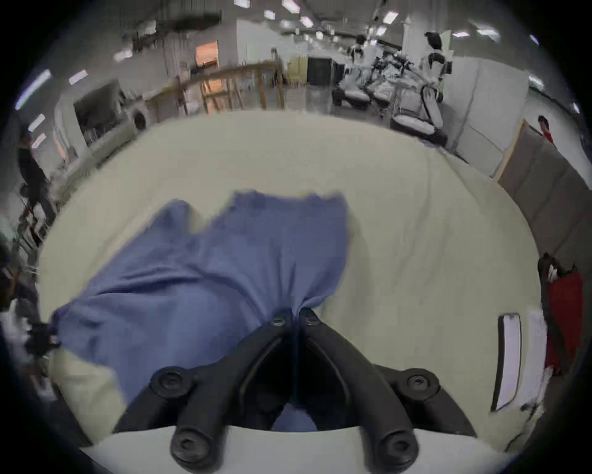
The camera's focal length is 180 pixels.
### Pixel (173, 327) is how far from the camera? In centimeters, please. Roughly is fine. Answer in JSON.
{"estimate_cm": 12}

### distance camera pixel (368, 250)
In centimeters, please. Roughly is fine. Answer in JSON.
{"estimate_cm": 20}

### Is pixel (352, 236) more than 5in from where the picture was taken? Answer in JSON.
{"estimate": true}

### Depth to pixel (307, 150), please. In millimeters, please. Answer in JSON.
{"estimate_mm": 371}

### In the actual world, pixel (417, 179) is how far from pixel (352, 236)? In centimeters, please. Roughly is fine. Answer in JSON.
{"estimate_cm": 26}

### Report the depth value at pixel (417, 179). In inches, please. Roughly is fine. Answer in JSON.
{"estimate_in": 12}

